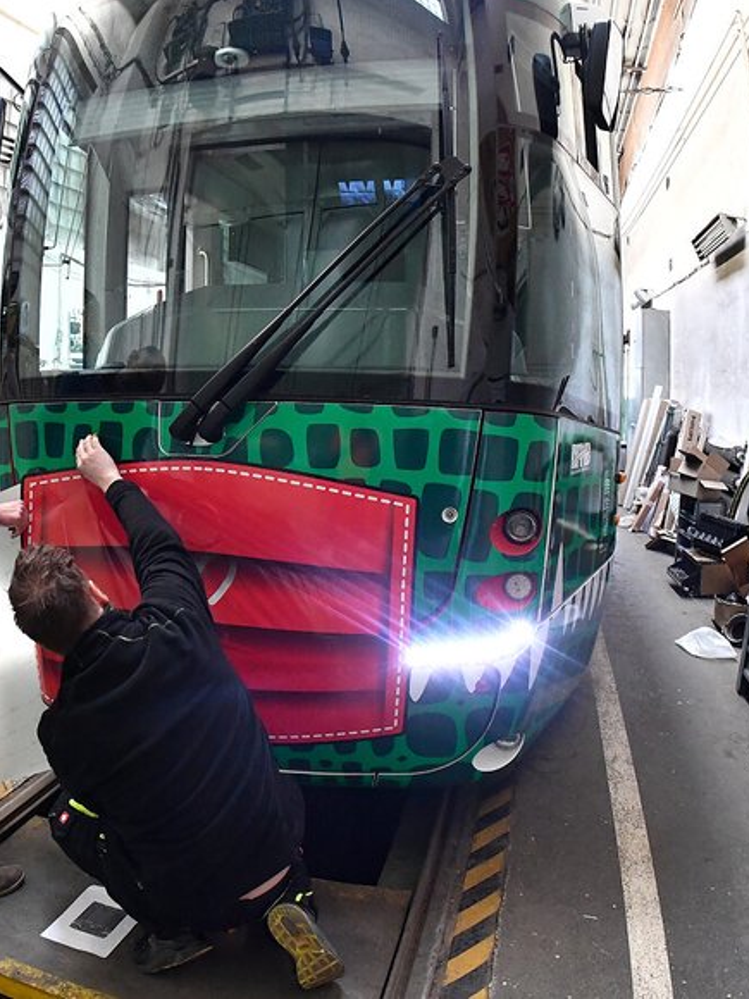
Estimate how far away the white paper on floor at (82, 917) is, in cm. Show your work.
Opposite edges: (49, 941), (104, 888)
Real size ~ 23.7 cm
Apparent size = sqrt((104 - 49)**2 + (941 - 888)**2) = 76 px
Focal length ~ 700 px
Distance from the camera = focal length * real size / apparent size = 700 * 23.7 / 76 = 218.3 cm
